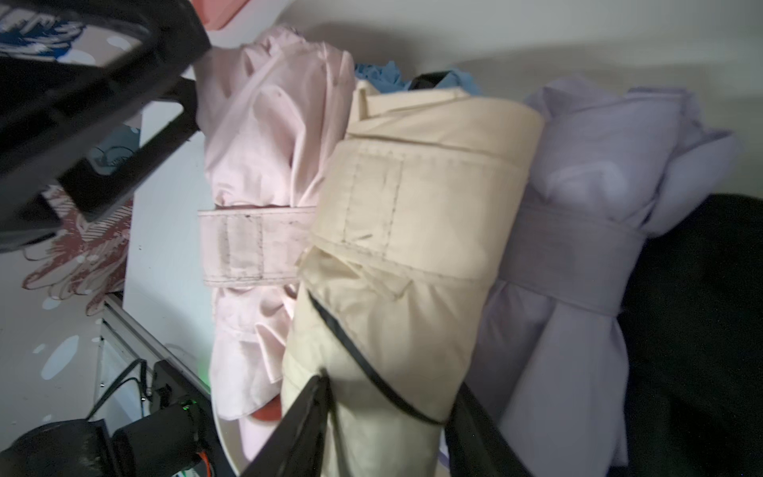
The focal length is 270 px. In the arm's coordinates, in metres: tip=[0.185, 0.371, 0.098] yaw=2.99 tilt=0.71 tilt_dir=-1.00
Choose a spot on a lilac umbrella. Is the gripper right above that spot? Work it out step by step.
Lilac umbrella: at (598, 198)
Going straight down, the gripper lands at: (383, 388)
Offset right in the picture ≈ 0.066 m
Offset up in the picture ≈ 0.063 m
Picture right, in the arm's axes = (cos(yaw), sin(yaw)) = (cos(2.99), sin(2.99)) = (-0.989, 0.151)
Picture up, in the arm's axes = (-sin(yaw), cos(yaw)) = (-0.151, -0.989)
Move = offset right × picture right + offset up × picture up = 0.066 × (-0.989, 0.151) + 0.063 × (-0.151, -0.989) = (-0.075, -0.052) m
Target = tip + move = (0.185, 0.371) + (-0.075, -0.052) = (0.110, 0.319) m
Length of the move = √((-0.075)² + (-0.052)²) = 0.091 m
Lined up (within 0.02 m)? 0.091 ≥ 0.02, so no
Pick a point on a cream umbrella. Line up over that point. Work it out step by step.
Cream umbrella: at (413, 207)
Going straight down, the gripper lands at: (383, 388)
Offset right in the picture ≈ 0.020 m
Offset up in the picture ≈ 0.057 m
Picture right, in the arm's axes = (cos(yaw), sin(yaw)) = (cos(2.99), sin(2.99)) = (-0.989, 0.151)
Picture up, in the arm's axes = (-sin(yaw), cos(yaw)) = (-0.151, -0.989)
Move = offset right × picture right + offset up × picture up = 0.020 × (-0.989, 0.151) + 0.057 × (-0.151, -0.989) = (-0.028, -0.053) m
Target = tip + move = (0.185, 0.371) + (-0.028, -0.053) = (0.157, 0.318) m
Length of the move = √((-0.028)² + (-0.053)²) = 0.060 m
Lined up before moving (within 0.02 m)? 0.060 ≥ 0.02, so no
